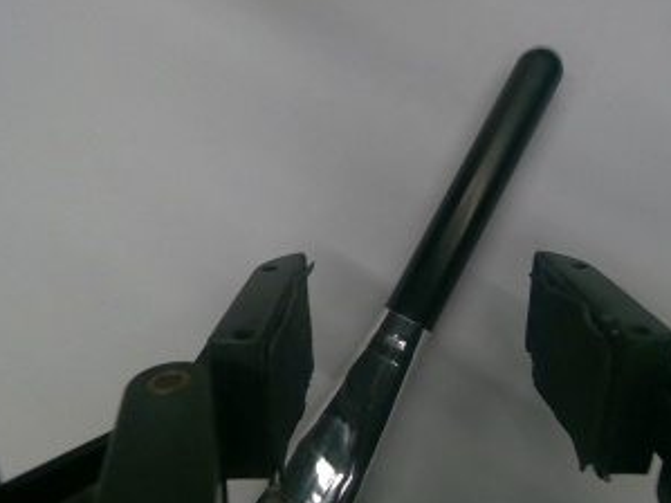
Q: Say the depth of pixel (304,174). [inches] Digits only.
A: 4.9
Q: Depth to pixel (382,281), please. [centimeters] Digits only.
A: 11.6
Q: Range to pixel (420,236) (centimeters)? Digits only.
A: 11.7
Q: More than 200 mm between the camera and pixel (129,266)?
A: No.
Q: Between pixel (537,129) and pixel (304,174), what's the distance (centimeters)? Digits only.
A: 6.0
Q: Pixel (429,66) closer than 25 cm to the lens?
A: Yes.
